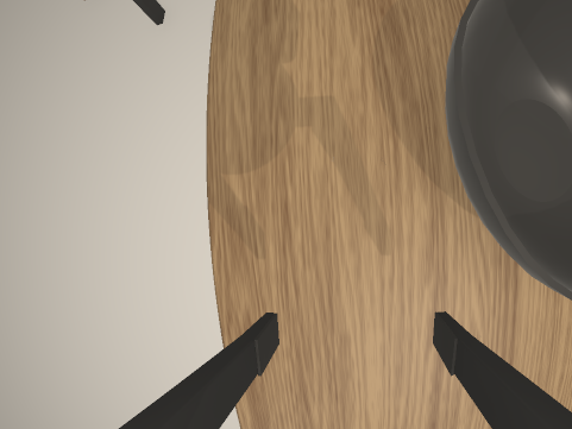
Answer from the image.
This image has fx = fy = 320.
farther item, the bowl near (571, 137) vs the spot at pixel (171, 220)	The spot at pixel (171, 220).
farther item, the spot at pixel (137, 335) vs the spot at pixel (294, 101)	The spot at pixel (137, 335).
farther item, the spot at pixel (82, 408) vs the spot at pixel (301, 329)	The spot at pixel (82, 408).
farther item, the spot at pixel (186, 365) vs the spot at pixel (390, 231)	The spot at pixel (186, 365).
